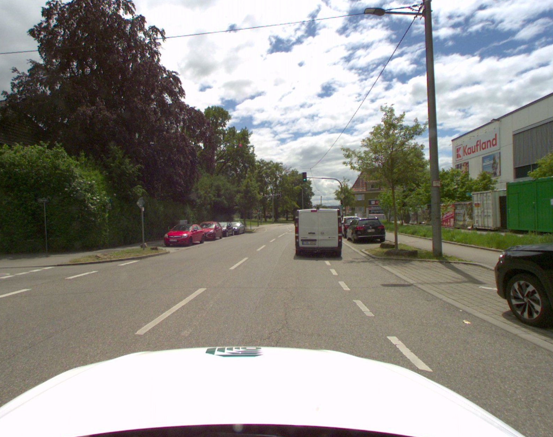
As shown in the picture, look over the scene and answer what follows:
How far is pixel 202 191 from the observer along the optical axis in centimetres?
4084

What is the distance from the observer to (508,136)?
39190mm

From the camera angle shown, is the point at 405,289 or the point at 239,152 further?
the point at 239,152

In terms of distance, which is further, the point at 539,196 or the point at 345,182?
the point at 345,182

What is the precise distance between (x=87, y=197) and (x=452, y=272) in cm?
1706

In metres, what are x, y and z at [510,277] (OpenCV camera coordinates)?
(3.39, 0.86, 5.60)

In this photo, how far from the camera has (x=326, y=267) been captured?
11.1m

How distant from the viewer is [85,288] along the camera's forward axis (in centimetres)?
773

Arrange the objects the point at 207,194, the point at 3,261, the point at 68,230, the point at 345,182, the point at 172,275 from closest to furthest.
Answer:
the point at 172,275, the point at 3,261, the point at 68,230, the point at 207,194, the point at 345,182

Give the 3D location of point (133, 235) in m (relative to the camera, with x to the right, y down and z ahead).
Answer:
(-9.73, 1.15, 21.73)

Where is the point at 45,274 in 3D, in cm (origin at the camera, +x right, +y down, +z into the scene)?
(-769, 184, 1031)

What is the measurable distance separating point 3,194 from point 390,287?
1797 cm

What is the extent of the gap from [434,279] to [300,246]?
5696 millimetres

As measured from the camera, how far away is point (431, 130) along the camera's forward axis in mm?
12332

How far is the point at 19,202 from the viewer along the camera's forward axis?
16.5 metres

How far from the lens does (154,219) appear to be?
993 inches

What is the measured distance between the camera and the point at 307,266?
37.1 feet

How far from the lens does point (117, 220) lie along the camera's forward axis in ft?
65.6

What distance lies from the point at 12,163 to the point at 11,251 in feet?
14.4

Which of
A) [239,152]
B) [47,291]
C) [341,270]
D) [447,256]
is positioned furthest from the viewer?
[239,152]

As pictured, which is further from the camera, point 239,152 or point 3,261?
point 239,152

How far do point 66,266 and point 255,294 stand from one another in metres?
9.50

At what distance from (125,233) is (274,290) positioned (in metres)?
16.5
